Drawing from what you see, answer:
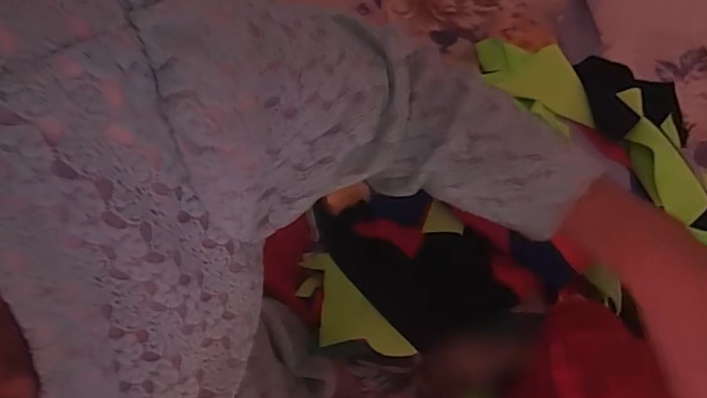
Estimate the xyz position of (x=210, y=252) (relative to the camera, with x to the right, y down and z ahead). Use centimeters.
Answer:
(-7.1, 2.7, 25.7)

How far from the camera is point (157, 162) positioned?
0.20 m

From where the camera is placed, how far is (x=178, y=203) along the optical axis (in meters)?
0.22

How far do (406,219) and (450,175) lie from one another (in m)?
0.27

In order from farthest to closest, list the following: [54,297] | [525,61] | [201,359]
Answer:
[525,61], [201,359], [54,297]

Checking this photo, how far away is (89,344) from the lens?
216mm

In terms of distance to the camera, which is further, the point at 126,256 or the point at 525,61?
the point at 525,61

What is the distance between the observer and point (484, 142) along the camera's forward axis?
1.002 ft

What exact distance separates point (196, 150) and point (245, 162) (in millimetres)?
23

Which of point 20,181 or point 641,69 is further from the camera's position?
point 641,69

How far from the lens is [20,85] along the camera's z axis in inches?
6.31

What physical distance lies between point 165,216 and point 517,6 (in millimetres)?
640

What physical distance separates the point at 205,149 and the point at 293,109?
2.39 inches

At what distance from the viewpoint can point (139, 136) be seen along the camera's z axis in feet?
0.61

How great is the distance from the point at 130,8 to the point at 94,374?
6.00 inches

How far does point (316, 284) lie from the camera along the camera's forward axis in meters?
0.57

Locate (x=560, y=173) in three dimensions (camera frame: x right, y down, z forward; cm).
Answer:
(11.4, -1.4, 28.4)

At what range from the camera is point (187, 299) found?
251 millimetres

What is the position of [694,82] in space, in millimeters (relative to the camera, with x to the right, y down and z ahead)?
(464, -158, 700)

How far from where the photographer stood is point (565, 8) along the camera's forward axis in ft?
2.35

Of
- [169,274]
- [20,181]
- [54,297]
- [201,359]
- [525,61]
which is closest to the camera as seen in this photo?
[20,181]

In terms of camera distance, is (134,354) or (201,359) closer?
(134,354)

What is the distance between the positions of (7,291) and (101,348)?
0.187ft
